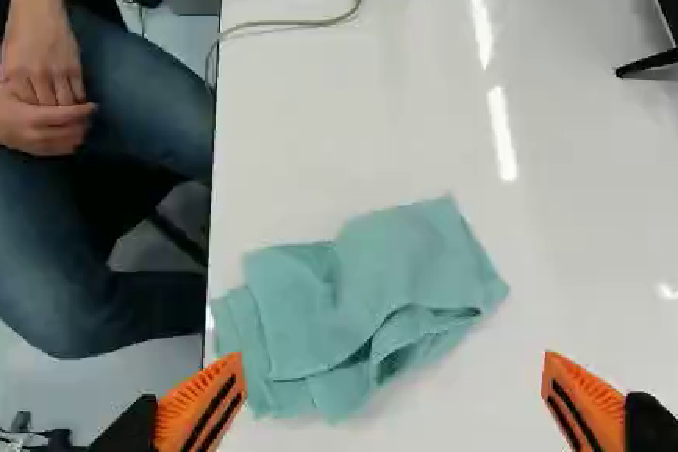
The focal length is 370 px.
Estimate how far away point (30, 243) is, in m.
0.52
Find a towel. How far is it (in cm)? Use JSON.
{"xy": [371, 299], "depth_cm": 29.5}
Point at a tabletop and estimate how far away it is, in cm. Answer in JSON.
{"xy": [577, 249], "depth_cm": 35.6}
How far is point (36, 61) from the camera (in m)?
0.48
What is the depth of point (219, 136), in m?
0.38
